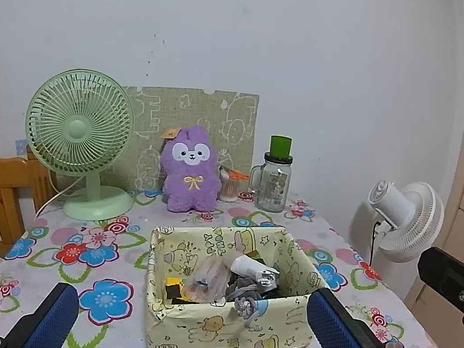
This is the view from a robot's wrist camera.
[request] If the green desk fan slid steadily rightward across the picture while the purple plush toy stayed put, would their side-to-side gap shrink at first?
[reply] Yes
[request] To slide the green desk fan away from the centre of the photo, which side of it should you push on, left or right?
[reply] Right
[request] If y counts upward from the bottom of the image, does min(y of the green desk fan, y of the purple plush toy) equal the y of the green desk fan?
[reply] No
